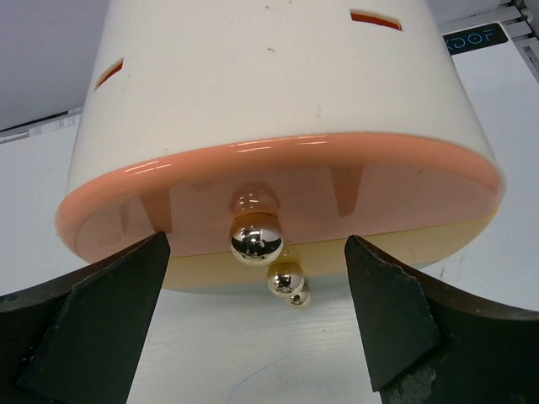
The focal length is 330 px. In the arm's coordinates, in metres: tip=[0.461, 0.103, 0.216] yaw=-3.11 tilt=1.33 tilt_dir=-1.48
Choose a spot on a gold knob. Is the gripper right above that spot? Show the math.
Gold knob: at (257, 238)
Going straight down, the gripper lands at: (255, 243)
Error right in the picture ≈ 0.005 m
Error up in the picture ≈ -0.004 m
Picture right, in the arm's axes = (cos(yaw), sin(yaw)) = (cos(-3.11), sin(-3.11)) = (-1.000, -0.032)
Picture up, in the arm's axes = (-sin(yaw), cos(yaw)) = (0.032, -1.000)
Move = error right · picture right + error up · picture up = 0.005 · (-1.000, -0.032) + (-0.004) · (0.032, -1.000) = (-0.005, 0.004) m
Goal = tip + move = (0.461, 0.103) + (-0.005, 0.004) = (0.456, 0.107) m
Distance to move = √((-0.005)² + 0.004²) = 0.006 m
Lined up (within 0.02 m)? 0.006 < 0.02, so yes
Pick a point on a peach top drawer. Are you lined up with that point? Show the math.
Peach top drawer: at (278, 194)
Going straight down, the gripper lands at: (255, 243)
Error right in the picture ≈ 0.016 m
Error up in the picture ≈ 0.006 m
Picture right, in the arm's axes = (cos(yaw), sin(yaw)) = (cos(-3.11), sin(-3.11)) = (-1.000, -0.032)
Picture up, in the arm's axes = (-sin(yaw), cos(yaw)) = (0.032, -1.000)
Move = error right · picture right + error up · picture up = 0.016 · (-1.000, -0.032) + 0.006 · (0.032, -1.000) = (-0.016, -0.007) m
Goal = tip + move = (0.461, 0.103) + (-0.016, -0.007) = (0.445, 0.096) m
Distance to move = √((-0.016)² + (-0.007)²) = 0.017 m
Lined up (within 0.02 m)? 0.017 < 0.02, so yes
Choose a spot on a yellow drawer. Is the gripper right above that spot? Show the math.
Yellow drawer: at (421, 240)
Going straight down, the gripper lands at: (255, 243)
Error right in the picture ≈ 0.080 m
Error up in the picture ≈ 0.011 m
Picture right, in the arm's axes = (cos(yaw), sin(yaw)) = (cos(-3.11), sin(-3.11)) = (-1.000, -0.032)
Picture up, in the arm's axes = (-sin(yaw), cos(yaw)) = (0.032, -1.000)
Move = error right · picture right + error up · picture up = 0.080 · (-1.000, -0.032) + 0.011 · (0.032, -1.000) = (-0.080, -0.014) m
Goal = tip + move = (0.461, 0.103) + (-0.080, -0.014) = (0.381, 0.089) m
Distance to move = √((-0.080)² + (-0.014)²) = 0.081 m
Lined up (within 0.02 m)? 0.081 ≥ 0.02, so no
